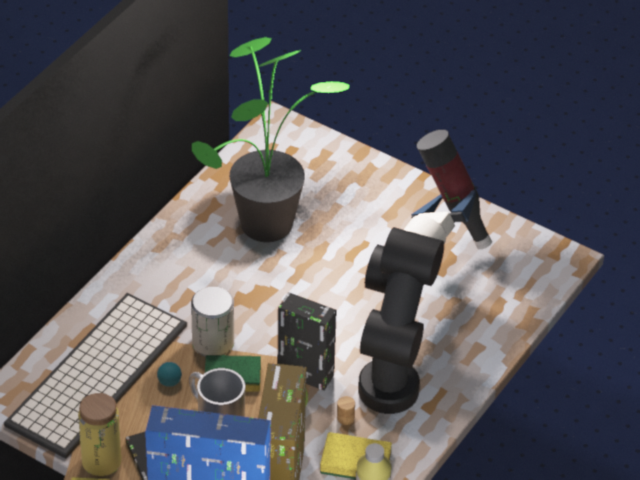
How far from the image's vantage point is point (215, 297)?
159.52 inches

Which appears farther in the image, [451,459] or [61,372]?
[451,459]

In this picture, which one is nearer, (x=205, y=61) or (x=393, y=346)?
(x=393, y=346)

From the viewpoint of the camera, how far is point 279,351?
403.7 centimetres

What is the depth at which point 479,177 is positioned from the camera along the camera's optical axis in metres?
5.489

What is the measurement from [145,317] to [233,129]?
149.6 cm

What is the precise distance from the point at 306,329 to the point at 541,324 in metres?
0.465

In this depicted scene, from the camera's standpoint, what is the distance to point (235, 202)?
427.1cm

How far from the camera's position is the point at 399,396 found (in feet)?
13.143

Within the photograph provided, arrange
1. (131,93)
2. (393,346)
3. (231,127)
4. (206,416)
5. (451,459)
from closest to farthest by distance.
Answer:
(206,416)
(393,346)
(131,93)
(451,459)
(231,127)

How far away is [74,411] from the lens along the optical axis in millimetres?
3992

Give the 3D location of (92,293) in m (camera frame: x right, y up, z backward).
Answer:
(-0.405, -0.095, -4.205)

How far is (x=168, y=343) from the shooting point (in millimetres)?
4112

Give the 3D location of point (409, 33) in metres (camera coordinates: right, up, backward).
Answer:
(0.221, 0.511, -5.841)

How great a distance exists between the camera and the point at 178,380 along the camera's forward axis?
4.036 m

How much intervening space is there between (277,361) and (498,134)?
1.677 metres

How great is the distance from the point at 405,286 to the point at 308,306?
17.1 centimetres
